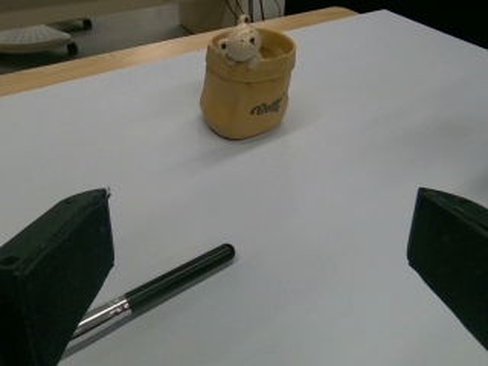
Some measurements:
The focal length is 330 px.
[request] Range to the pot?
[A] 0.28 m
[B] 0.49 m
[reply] [A] 0.28 m
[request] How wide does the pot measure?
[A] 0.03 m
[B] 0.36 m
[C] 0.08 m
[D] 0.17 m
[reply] [C] 0.08 m
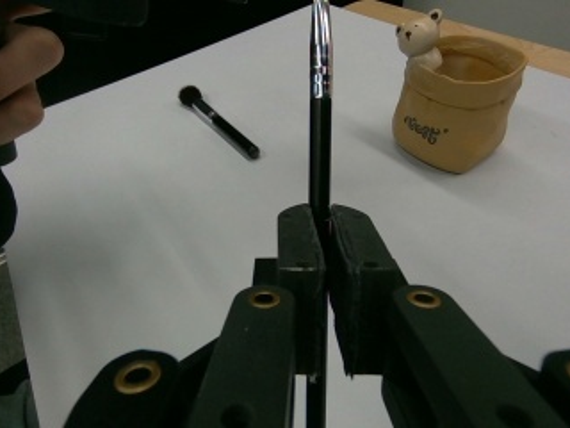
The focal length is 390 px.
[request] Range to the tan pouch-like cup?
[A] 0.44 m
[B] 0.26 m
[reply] [B] 0.26 m
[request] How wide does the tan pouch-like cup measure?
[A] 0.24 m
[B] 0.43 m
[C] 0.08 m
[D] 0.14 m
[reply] [C] 0.08 m
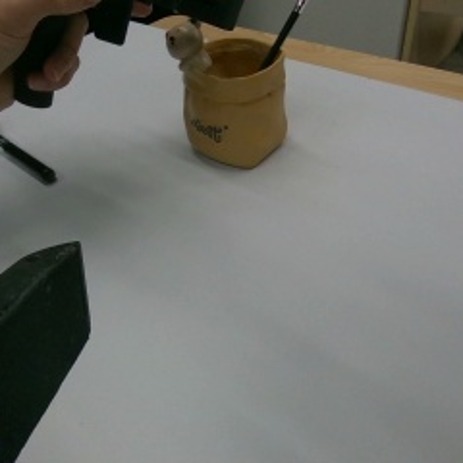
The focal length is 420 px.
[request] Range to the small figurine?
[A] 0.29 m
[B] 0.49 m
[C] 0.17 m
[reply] [A] 0.29 m
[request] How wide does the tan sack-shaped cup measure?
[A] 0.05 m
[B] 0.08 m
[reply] [B] 0.08 m
